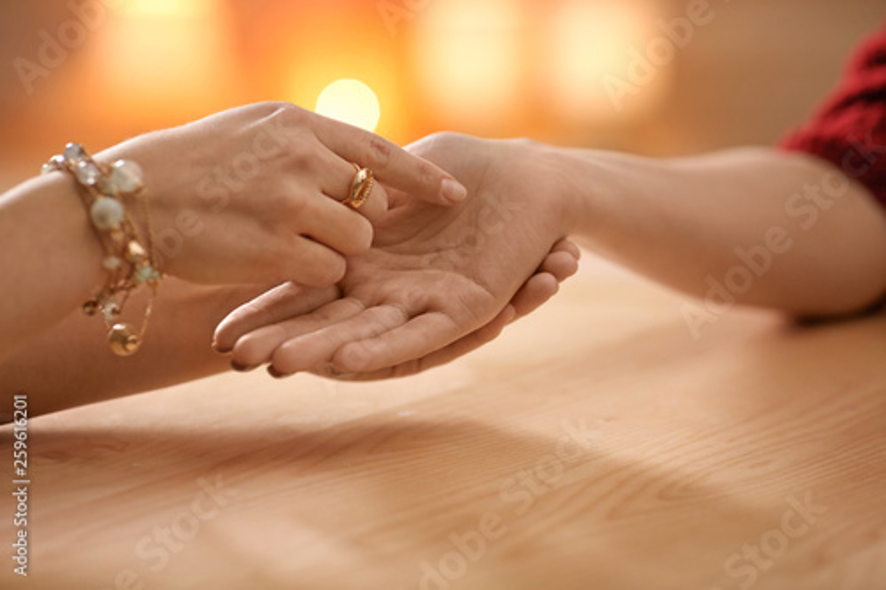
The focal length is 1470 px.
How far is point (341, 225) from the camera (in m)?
0.599
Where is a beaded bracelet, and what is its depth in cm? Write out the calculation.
Pixel: (114, 240)
Opposite edges: (80, 146), (137, 349)
Apparent span = √((137 − 80)² + (349 − 146)²) = 211 px
Physical span ≈ 8.0 cm
Depth = focal length × physical span ÷ apparent span = 1470 × 8.0 ÷ 211 = 55.7 cm
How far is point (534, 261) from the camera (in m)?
0.656
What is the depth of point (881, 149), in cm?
83.3
